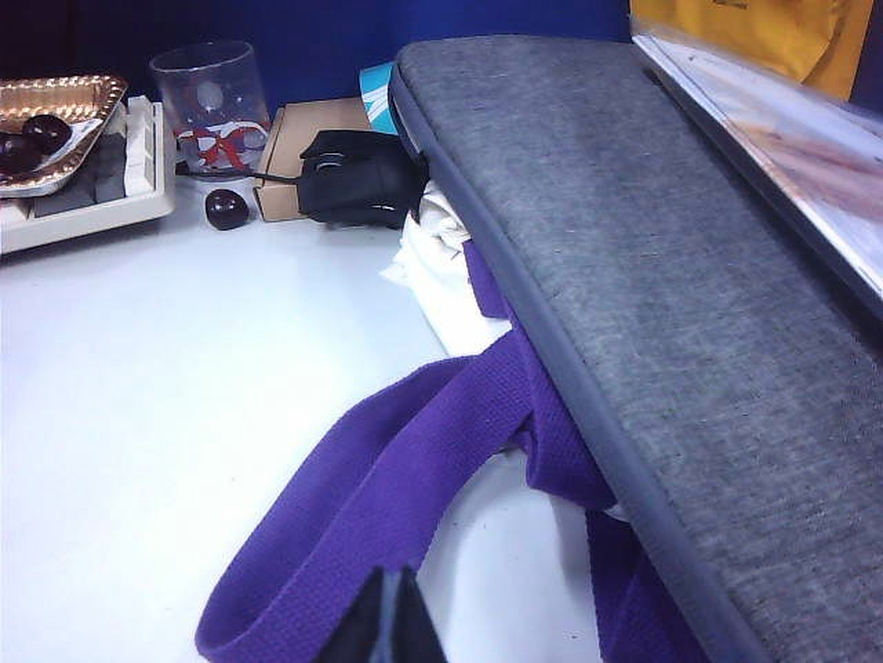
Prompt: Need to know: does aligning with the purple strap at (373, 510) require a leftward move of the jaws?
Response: Yes

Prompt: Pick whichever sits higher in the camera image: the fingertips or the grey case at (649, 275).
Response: The grey case at (649, 275)

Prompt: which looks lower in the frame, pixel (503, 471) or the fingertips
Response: The fingertips

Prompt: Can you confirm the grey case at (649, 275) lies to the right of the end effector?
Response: Yes

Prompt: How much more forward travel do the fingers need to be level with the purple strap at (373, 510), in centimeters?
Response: About 8.2 cm

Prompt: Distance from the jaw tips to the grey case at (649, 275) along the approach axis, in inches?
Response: About 5.6 in

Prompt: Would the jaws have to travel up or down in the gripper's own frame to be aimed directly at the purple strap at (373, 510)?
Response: Down

